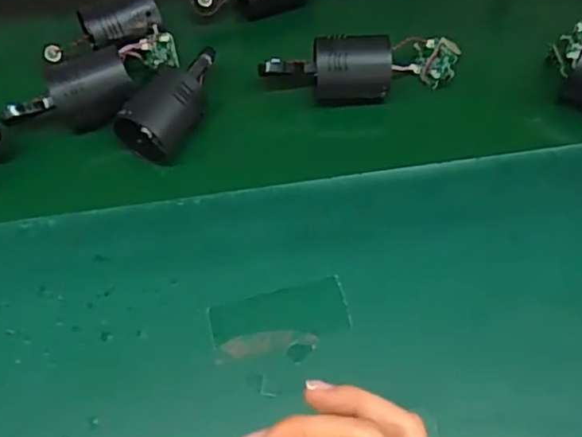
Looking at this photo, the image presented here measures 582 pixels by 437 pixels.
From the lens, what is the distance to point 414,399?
0.424 meters

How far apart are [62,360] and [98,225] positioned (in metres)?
0.114

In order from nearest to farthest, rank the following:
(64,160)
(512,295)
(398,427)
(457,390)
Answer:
(398,427) < (457,390) < (512,295) < (64,160)

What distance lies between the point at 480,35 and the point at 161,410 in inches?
34.42

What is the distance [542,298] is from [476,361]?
0.258ft

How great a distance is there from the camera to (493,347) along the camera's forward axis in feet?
1.485

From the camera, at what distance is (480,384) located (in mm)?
434

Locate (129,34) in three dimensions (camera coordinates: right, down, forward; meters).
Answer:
(-0.152, -0.172, 0.586)

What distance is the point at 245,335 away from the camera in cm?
45.2

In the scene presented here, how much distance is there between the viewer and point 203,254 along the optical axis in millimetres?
487

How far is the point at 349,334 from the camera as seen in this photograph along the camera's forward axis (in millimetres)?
451

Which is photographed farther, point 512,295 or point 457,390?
point 512,295

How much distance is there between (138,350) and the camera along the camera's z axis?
44.7 centimetres

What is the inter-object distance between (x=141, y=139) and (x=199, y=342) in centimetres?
18.5

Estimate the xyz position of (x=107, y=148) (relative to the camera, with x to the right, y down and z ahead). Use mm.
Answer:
(-171, -65, 585)

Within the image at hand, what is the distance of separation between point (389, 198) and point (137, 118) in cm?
21.6

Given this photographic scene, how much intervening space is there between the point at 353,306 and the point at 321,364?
0.050 m

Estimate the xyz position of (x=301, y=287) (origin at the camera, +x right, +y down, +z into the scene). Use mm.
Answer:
(8, 53, 473)

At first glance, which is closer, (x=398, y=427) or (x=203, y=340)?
(x=398, y=427)

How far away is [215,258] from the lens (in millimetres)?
484

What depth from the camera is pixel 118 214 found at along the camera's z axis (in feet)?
1.675

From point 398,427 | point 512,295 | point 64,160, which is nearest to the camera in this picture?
point 398,427
